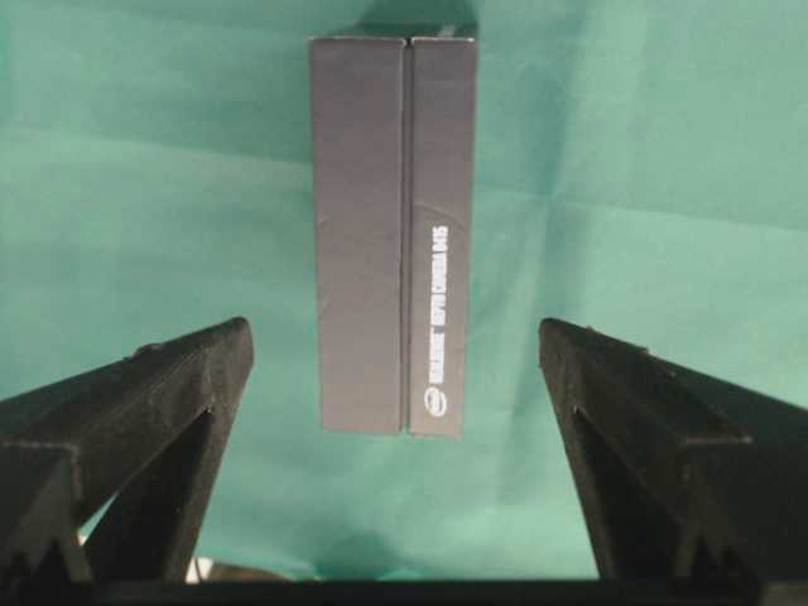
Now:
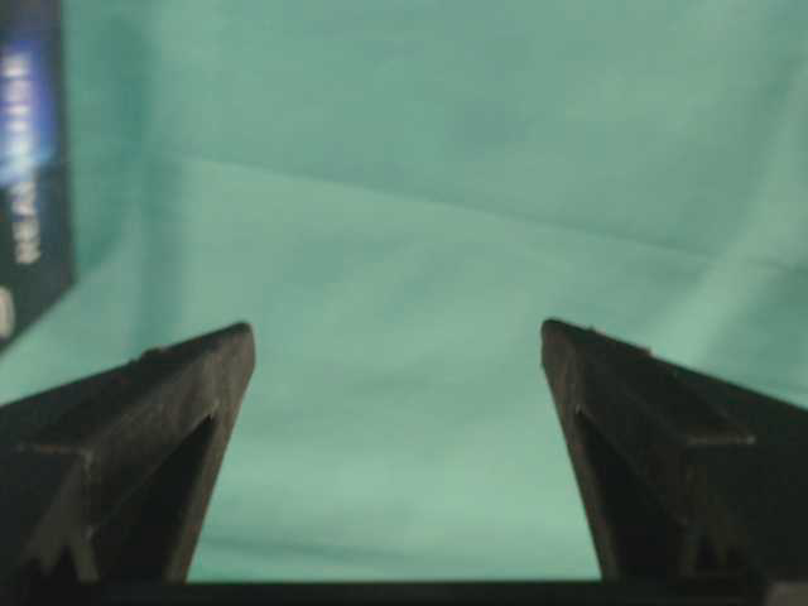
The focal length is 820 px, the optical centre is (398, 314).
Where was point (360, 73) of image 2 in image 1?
[785, 110]
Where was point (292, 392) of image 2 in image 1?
hidden
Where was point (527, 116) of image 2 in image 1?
out of view
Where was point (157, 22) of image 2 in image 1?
[577, 73]
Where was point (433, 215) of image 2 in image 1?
out of view
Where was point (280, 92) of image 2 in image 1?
[698, 134]
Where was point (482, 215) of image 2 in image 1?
out of view
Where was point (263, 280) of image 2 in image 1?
[658, 324]
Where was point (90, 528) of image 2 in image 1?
on the gripper
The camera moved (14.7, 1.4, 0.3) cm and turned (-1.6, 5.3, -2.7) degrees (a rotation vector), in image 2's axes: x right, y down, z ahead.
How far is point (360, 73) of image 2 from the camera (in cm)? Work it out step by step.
Match in image 1: (785, 110)
Lens distortion: small
Without the rotation = (785, 110) rotated by (1.6, -5.3, 2.7) degrees = (707, 110)
Parallax in x = 707 - 360 = 347 px
Pixels from centre = 707 - 398 = 309 px
Depth = (focal length * move right - pixels from centre * move ahead) / parallax = (820 * 14.7 - 309 * 0.3) / 347 = (12054 - 92.7) / 347 = 11961.3 / 347 = 34.5 cm
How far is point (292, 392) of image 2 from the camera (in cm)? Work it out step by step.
Match in image 1: hidden, so can't triangulate
Depth by eye ≈ 40.7 cm
